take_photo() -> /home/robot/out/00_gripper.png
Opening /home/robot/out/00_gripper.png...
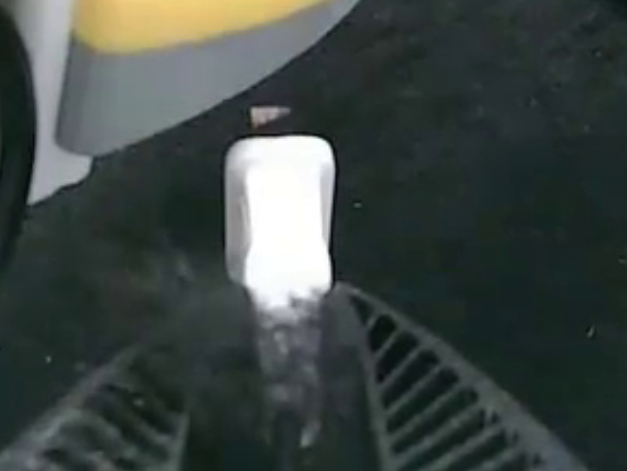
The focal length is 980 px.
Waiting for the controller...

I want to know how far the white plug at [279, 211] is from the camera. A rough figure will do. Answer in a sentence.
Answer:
Along the camera's viewing axis, the white plug at [279, 211] is 0.13 metres out.
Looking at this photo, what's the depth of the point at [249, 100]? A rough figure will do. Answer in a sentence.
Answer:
The distance between the lens and the point at [249, 100] is 0.22 metres.
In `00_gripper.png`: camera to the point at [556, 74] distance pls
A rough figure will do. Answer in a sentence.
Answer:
The distance from the camera to the point at [556, 74] is 0.22 metres.
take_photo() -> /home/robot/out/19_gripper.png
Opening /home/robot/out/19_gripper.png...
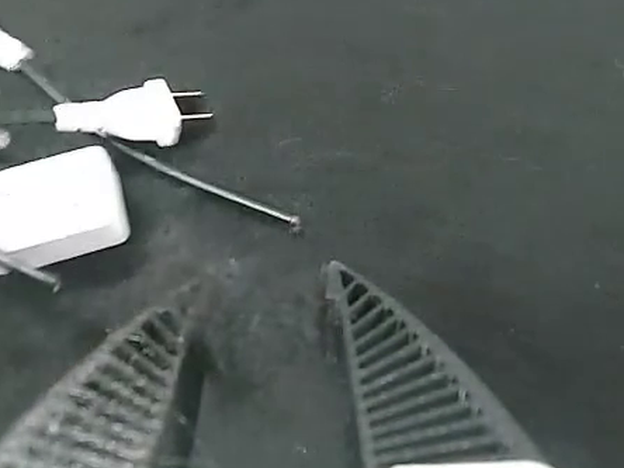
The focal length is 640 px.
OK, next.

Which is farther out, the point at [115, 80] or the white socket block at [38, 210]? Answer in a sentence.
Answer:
Looking at the point at [115, 80] and the white socket block at [38, 210], the one further back is the point at [115, 80].
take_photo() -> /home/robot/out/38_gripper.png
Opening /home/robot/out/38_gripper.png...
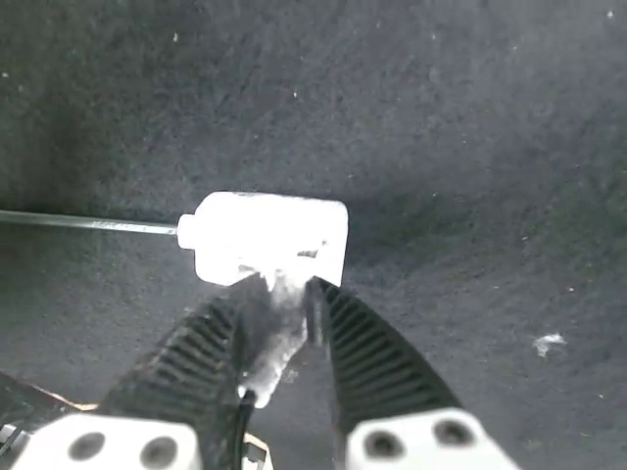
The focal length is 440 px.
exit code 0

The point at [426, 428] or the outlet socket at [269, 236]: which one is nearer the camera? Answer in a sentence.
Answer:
For the point at [426, 428] versus the outlet socket at [269, 236], closer to the camera is the point at [426, 428].
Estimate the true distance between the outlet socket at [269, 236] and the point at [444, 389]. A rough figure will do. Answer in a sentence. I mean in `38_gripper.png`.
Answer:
Between the outlet socket at [269, 236] and the point at [444, 389], the distance is 0.07 metres.
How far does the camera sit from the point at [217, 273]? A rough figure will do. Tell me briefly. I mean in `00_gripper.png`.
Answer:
The depth of the point at [217, 273] is 0.21 metres.
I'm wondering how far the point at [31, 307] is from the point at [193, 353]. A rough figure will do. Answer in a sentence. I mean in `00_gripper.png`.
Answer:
Measured in 3D, the distance from the point at [193, 353] to the point at [31, 307] is 0.10 metres.
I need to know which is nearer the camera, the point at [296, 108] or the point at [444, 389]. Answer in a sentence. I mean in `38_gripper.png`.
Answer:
Between the point at [296, 108] and the point at [444, 389], the lens is nearest to the point at [444, 389].
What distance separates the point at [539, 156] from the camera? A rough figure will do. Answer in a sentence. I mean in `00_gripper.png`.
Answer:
Seen from the camera, the point at [539, 156] lies at a depth of 0.22 metres.
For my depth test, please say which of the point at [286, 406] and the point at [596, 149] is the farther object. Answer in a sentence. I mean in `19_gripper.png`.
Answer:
Of the two, the point at [286, 406] and the point at [596, 149], the farther is the point at [596, 149].
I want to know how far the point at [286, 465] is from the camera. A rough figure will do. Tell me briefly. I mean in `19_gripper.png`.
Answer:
The point at [286, 465] is at a depth of 0.19 metres.
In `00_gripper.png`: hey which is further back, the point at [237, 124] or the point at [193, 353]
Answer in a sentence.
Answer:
Between the point at [193, 353] and the point at [237, 124], the one that lies farther from the camera is the point at [237, 124].
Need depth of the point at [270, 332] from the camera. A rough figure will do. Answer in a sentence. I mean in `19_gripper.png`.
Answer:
The photo places the point at [270, 332] at a depth of 0.20 metres.
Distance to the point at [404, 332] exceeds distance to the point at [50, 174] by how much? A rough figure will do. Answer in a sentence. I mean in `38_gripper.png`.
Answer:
The difference in camera distance, the point at [404, 332] minus the point at [50, 174], is 0.03 metres.
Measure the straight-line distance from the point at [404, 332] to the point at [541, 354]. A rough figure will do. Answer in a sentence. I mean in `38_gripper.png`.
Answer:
The direct distance between the point at [404, 332] and the point at [541, 354] works out to 0.06 metres.
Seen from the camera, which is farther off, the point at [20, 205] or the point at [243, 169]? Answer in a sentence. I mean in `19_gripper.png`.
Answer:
Comparing the point at [243, 169] and the point at [20, 205], the more distant object is the point at [243, 169].
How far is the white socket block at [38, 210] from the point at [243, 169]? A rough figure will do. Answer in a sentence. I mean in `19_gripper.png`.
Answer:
The direct distance between the white socket block at [38, 210] and the point at [243, 169] works out to 0.07 metres.
